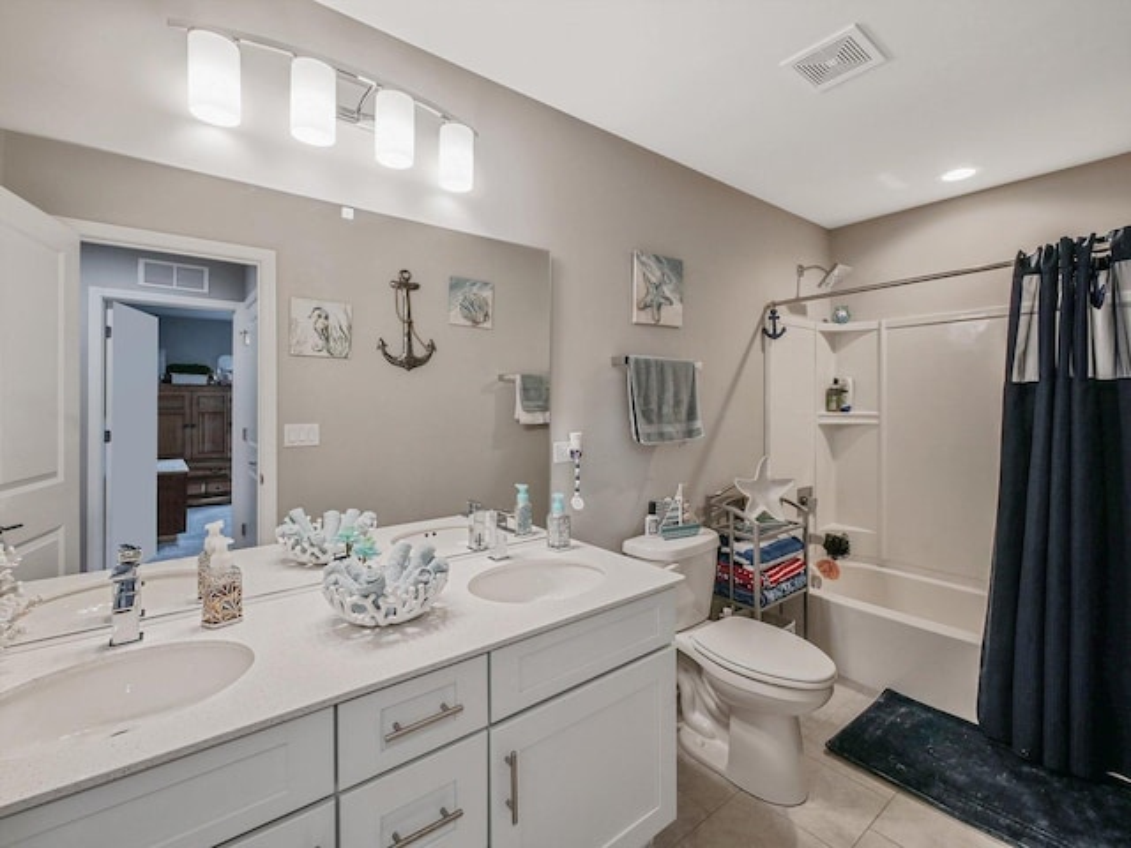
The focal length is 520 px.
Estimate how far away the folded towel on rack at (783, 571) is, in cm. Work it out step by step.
Edge pixels: (761, 580), (805, 562)
Physical span ≈ 21.1 cm
Apparent span = √((805 − 761)² + (580 − 562)²) = 48 px
Distance = focal length × physical span ÷ apparent span = 520 × 21.1 ÷ 48 = 228.6 cm
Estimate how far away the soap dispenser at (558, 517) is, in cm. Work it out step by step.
Edge pixels: (558, 491), (558, 549)
Physical span ≈ 18.6 cm
Apparent span = 549 − 491 = 58 px
Distance = focal length × physical span ÷ apparent span = 520 × 18.6 ÷ 58 = 166.8 cm
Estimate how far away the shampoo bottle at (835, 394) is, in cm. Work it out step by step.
Edge pixels: (837, 377), (832, 412)
Physical span ≈ 21.7 cm
Apparent span = √((837 − 832)² + (412 − 377)²) = 35 px
Distance = focal length × physical span ÷ apparent span = 520 × 21.7 ÷ 35 = 322.4 cm
